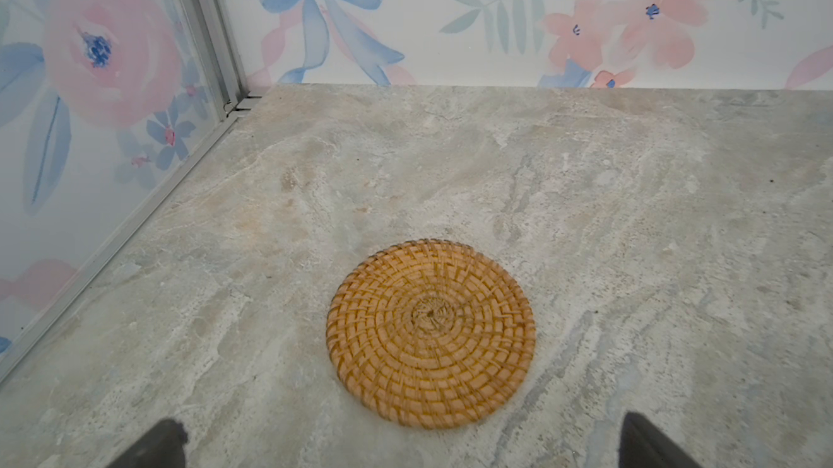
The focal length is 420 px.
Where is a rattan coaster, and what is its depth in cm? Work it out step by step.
Location: (430, 318)
Edges: (361, 264), (501, 404)
Size in the image = sqrt((501 - 361)**2 + (404 - 264)**2) = 198 px
True size ~ 10.1 cm
Distance = focal length * true size / size in the image = 420 * 10.1 / 198 = 21.4 cm
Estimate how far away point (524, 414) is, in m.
0.184
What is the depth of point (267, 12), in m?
0.457
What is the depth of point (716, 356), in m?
0.198
